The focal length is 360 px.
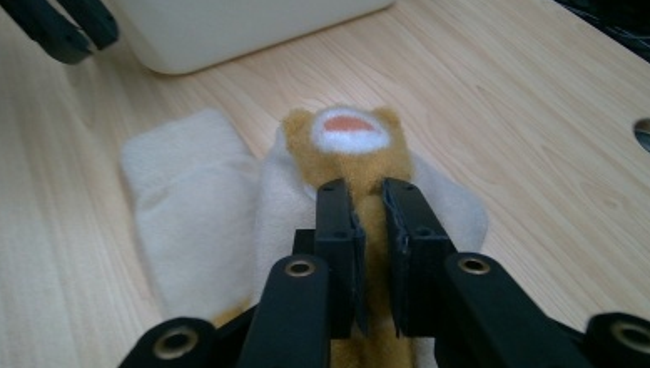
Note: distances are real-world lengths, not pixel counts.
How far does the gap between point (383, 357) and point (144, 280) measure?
0.167 m

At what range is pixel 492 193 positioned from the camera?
255mm

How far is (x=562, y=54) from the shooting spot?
0.346m

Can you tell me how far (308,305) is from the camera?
0.061m

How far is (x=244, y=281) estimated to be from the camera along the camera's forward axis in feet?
0.643

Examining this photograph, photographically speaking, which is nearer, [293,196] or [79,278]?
[293,196]

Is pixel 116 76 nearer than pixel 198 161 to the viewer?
No

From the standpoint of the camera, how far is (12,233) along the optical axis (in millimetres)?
219

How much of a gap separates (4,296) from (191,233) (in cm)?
10.3

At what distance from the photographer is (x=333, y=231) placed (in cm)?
8.1

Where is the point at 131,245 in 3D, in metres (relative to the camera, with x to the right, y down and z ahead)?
(-0.116, 0.036, 0.219)

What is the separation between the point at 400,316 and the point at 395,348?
0.59 inches

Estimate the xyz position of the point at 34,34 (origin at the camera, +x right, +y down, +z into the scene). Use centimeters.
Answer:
(-14.9, -7.7, 19.0)

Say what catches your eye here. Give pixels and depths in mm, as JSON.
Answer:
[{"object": "bear mitten", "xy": [361, 163], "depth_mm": 131}]

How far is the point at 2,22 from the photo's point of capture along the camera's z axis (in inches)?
12.50

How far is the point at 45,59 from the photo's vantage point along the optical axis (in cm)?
29.8

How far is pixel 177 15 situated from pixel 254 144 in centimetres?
10.2

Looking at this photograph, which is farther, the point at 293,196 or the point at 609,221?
the point at 609,221
